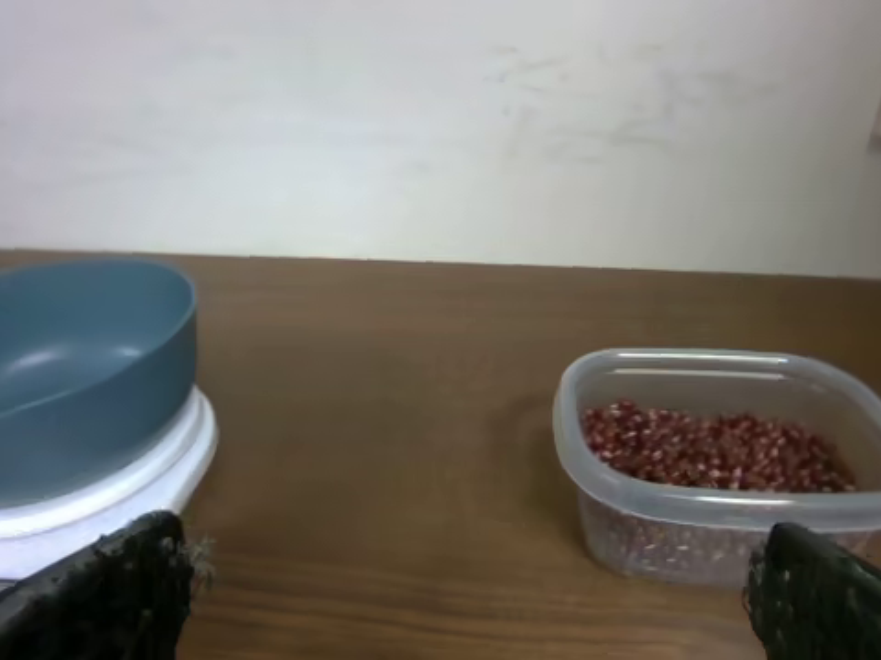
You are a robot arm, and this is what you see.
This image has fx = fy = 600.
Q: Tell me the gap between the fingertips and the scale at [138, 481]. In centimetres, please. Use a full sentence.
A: The separation between the fingertips and the scale at [138, 481] measures 27.1cm.
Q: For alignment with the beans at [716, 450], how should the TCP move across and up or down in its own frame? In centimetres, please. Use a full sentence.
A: In the tool frame, pointing the fingers straight at the beans at [716, 450] calls for a shift of 12.3cm to the right and 11.6cm down.
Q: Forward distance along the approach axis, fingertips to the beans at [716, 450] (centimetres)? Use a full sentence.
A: The forward distance from the fingertips along the approach axis to the beans at [716, 450] is 18.6cm.
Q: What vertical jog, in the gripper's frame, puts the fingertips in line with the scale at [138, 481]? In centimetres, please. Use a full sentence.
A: The TCP, moving up or down in the end effector's frame to center on the scale at [138, 481], needs to go 12.3cm down.
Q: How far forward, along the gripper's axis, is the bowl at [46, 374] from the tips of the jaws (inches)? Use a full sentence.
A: Looking down the gripper's axis, the fingertips are behind the bowl at [46, 374] by 9.6in.
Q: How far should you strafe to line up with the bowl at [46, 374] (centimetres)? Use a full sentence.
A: The left/right displacement of the bowl at [46, 374] relative to the tool tip is 26.6cm to the left.
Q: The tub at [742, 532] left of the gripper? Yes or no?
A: no
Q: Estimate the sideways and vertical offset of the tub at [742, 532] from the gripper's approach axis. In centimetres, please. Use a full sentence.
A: Aligning the claw with the tub at [742, 532] in the end effector's frame takes 10.8cm to the right and 10.7cm down.
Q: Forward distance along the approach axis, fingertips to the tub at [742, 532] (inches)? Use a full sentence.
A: Projected onto the approach axis, the distance from the fingertips to the tub at [742, 532] comes to 4.6in.
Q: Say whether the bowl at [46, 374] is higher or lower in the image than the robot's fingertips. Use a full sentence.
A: In the image, the bowl at [46, 374] appears higher than the robot's fingertips.
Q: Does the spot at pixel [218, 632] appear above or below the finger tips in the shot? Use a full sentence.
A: The spot at pixel [218, 632] appears below the finger tips in the shot.
